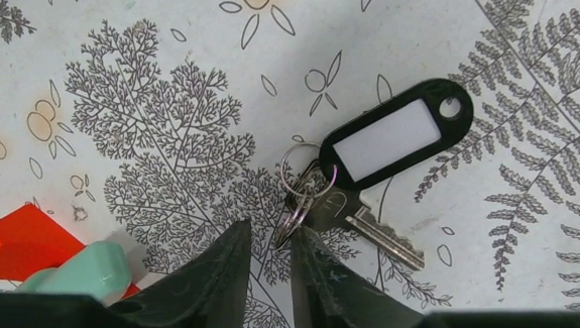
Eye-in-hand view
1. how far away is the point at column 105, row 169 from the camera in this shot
It's about 16.0 centimeters away.
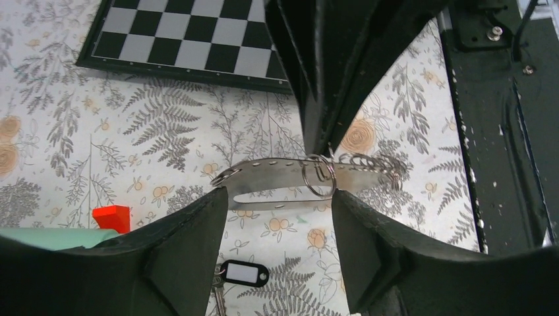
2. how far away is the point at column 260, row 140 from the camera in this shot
It's about 31.4 centimeters away.
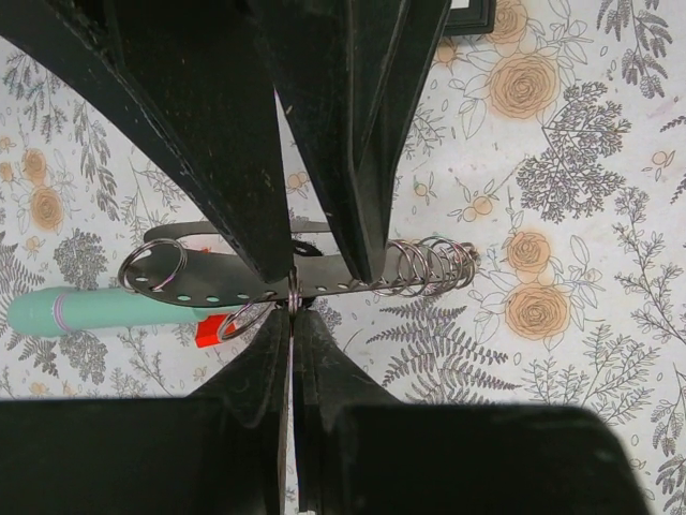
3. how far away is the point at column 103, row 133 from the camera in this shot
It's about 38.2 centimeters away.
